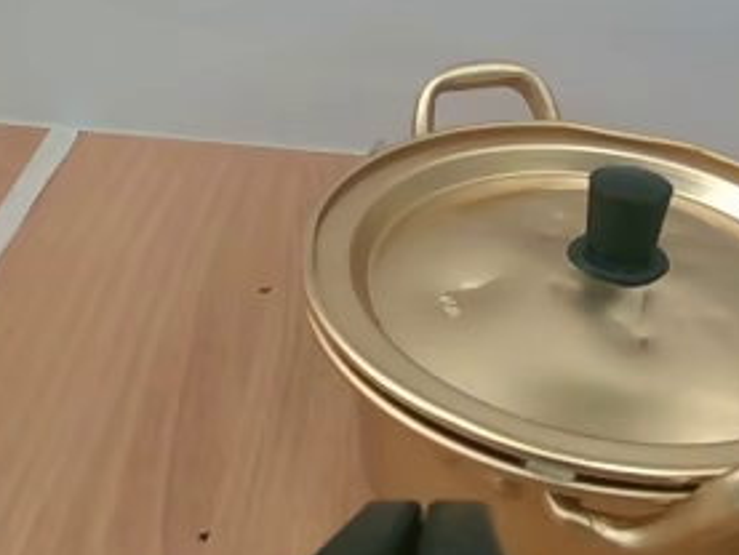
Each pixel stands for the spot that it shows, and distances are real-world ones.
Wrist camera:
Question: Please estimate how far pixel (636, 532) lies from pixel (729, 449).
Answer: 2.7 cm

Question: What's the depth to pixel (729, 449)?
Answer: 21.9 cm

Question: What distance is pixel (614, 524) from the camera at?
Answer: 22.3 cm

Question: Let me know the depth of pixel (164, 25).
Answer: 46.4 cm

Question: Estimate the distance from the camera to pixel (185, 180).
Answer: 46.4 cm

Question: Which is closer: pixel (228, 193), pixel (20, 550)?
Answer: pixel (20, 550)

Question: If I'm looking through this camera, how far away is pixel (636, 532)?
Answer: 21.9 cm

